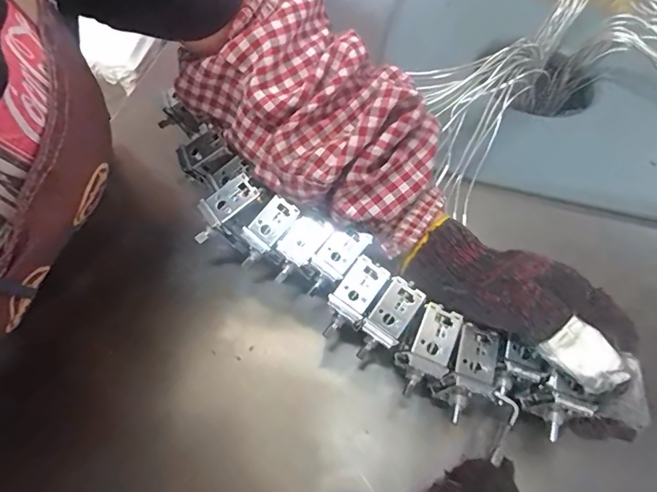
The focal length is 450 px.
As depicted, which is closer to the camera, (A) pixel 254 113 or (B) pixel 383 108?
(B) pixel 383 108

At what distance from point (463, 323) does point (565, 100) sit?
40.1 cm

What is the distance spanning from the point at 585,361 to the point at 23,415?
36.7 cm

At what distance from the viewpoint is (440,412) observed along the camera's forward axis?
29.8 centimetres

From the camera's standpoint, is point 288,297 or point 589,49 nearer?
point 288,297

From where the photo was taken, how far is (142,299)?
413 mm

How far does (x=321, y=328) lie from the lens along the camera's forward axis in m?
0.330

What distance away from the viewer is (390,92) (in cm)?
24.9

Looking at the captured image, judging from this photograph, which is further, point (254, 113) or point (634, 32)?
point (634, 32)

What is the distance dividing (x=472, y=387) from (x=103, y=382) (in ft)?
0.947

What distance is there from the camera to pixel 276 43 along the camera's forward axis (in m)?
0.271

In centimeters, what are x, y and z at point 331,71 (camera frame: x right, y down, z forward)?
(0.2, -11.0, 28.8)

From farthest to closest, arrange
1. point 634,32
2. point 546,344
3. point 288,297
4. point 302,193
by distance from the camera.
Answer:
point 634,32, point 288,297, point 302,193, point 546,344

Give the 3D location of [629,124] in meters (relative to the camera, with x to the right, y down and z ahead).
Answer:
(0.307, -0.124, 0.464)

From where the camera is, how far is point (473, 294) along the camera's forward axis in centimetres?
25.9

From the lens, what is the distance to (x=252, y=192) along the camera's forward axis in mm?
304

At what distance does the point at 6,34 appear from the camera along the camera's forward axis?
0.190 metres

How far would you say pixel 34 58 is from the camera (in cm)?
20.1

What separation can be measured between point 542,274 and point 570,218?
0.183 metres

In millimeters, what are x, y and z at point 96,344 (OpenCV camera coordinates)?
(-194, 82, 380)

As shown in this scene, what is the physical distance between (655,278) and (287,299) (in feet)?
1.003

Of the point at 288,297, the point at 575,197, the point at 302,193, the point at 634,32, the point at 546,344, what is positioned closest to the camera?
the point at 546,344

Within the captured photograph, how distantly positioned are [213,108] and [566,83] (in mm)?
414
